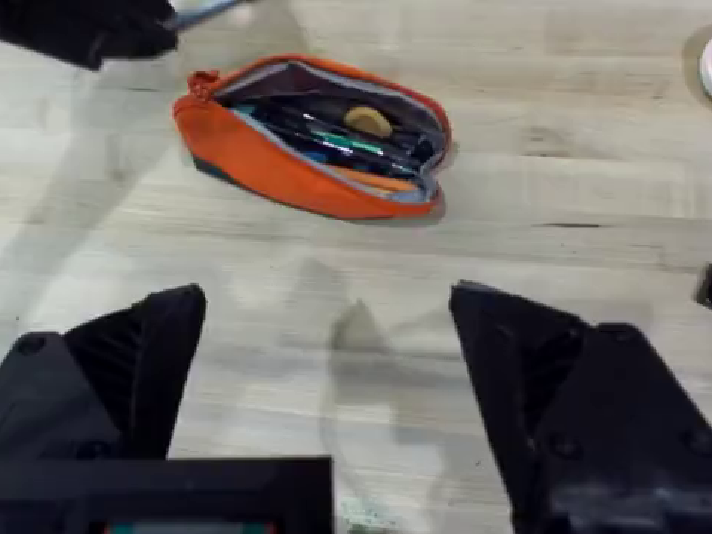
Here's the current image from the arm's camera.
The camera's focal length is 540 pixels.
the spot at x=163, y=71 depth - 0.500 metres
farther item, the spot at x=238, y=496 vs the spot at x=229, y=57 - the spot at x=229, y=57
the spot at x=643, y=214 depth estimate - 0.460 metres
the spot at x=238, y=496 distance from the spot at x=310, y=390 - 0.381 metres
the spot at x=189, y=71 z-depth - 0.499 metres
